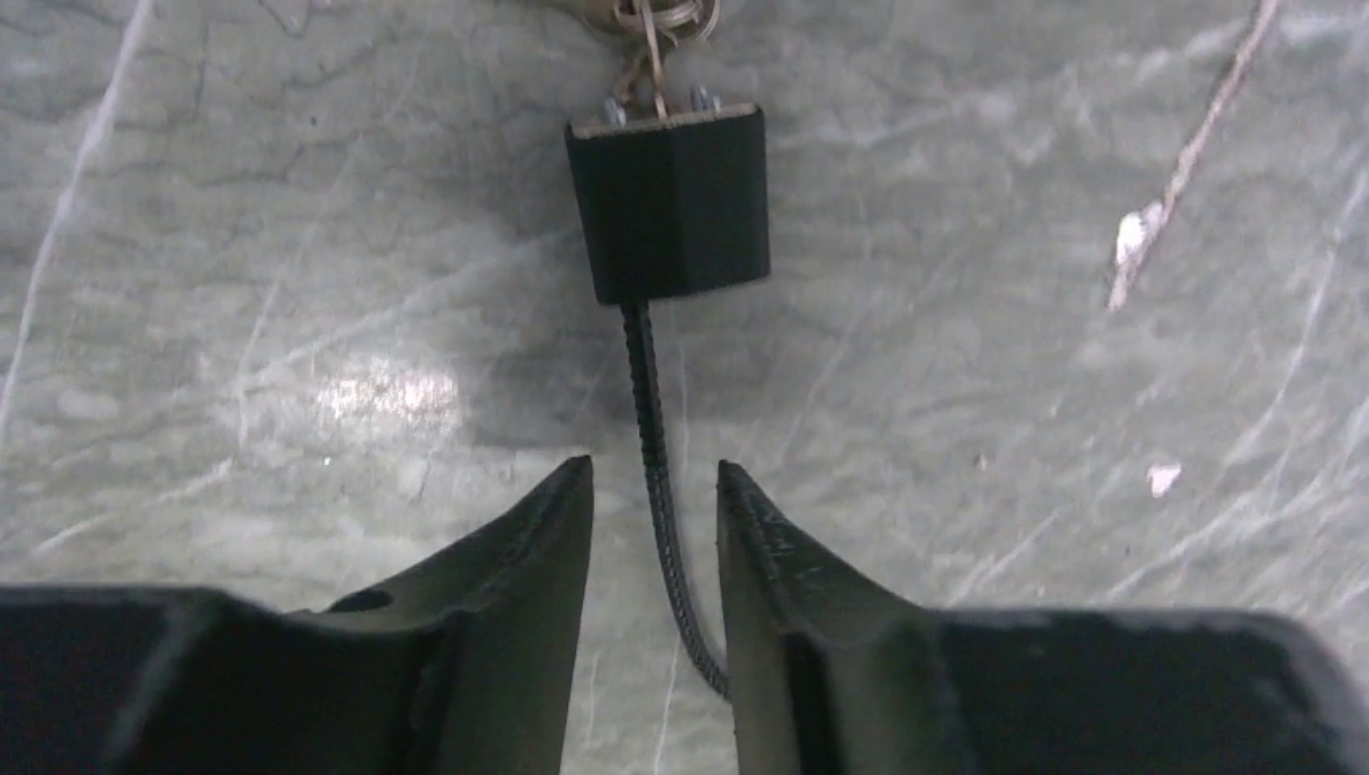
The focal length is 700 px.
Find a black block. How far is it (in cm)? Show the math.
Position in the image: (667, 176)
Endpoints: (581, 216), (765, 195)
Size in the image = √((765 - 581)² + (216 - 195)²) = 185 px
Actual size ≈ 3.3 cm
Depth = focal length × actual size / size in the image = 700 × 3.3 / 185 = 12.5 cm
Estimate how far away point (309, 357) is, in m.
0.139
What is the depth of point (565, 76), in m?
0.125
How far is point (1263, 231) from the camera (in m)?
0.170
